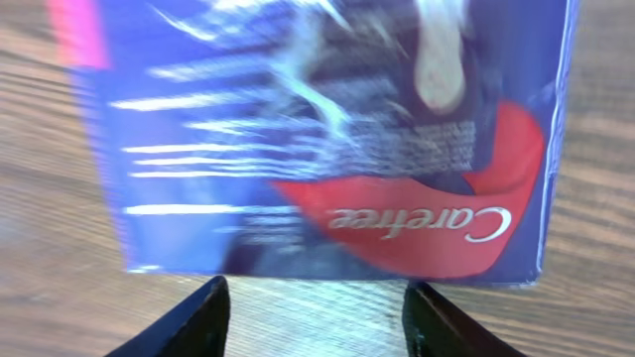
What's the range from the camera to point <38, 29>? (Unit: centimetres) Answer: 14.7 cm
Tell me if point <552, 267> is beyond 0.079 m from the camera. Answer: yes
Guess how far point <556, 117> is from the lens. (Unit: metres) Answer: 0.112 m
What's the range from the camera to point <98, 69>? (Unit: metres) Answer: 0.144 m
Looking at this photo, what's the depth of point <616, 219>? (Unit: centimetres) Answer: 11.8 cm
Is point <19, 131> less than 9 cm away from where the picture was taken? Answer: no
